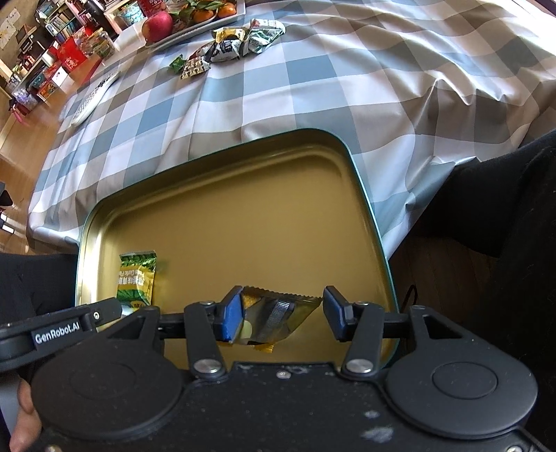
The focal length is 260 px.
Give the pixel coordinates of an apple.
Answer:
[157,24]

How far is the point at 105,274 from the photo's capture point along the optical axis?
0.247m

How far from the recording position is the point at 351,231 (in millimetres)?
208

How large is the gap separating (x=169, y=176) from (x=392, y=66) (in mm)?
313

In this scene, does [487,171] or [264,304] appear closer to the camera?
[264,304]

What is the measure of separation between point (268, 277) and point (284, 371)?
156 mm

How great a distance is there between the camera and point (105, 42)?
0.528 metres

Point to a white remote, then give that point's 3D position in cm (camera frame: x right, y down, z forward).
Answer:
(93, 97), at (-43.9, -30.0, 41.3)

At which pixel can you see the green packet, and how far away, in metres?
(137, 277), 0.207 metres

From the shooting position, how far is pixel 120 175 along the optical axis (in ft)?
1.020

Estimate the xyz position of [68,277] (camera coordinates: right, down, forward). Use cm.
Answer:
(-31.5, 7.1, 27.1)

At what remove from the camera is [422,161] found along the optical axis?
24.5 centimetres

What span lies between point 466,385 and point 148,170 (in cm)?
35.8

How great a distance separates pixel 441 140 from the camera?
259mm

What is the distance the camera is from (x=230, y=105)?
30.7cm

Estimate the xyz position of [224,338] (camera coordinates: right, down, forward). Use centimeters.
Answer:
(-2.4, 4.3, 9.2)

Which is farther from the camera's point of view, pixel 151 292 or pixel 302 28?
pixel 302 28

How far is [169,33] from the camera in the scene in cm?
42.0

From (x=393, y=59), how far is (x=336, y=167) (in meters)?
0.218

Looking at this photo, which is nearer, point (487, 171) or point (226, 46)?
point (487, 171)
